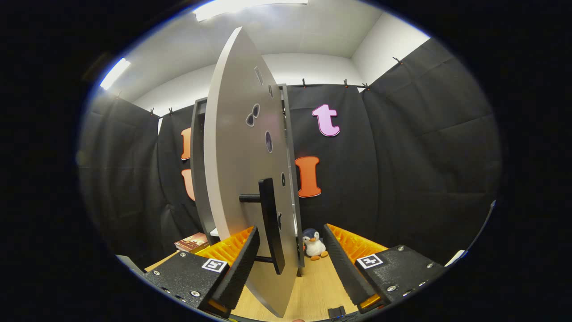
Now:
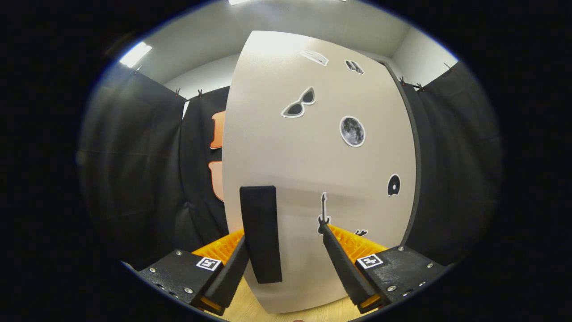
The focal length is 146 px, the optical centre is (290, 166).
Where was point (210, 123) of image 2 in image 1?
[180, 138]
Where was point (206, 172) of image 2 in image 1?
[180, 179]
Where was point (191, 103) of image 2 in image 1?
[164, 121]
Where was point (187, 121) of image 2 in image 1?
[161, 137]
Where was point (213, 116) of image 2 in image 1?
[182, 132]
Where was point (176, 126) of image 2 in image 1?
[153, 141]
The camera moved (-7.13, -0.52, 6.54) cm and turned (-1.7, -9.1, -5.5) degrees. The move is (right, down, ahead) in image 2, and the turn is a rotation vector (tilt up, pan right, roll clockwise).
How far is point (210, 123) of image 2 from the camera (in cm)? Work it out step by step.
Match in image 1: (180, 138)
Lens distortion: too large to triangulate
Depth by eye ≈ 92.2 cm
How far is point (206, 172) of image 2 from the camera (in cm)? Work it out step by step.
Match in image 1: (180, 179)
Lens distortion: too large to triangulate
Depth by eye ≈ 89.7 cm
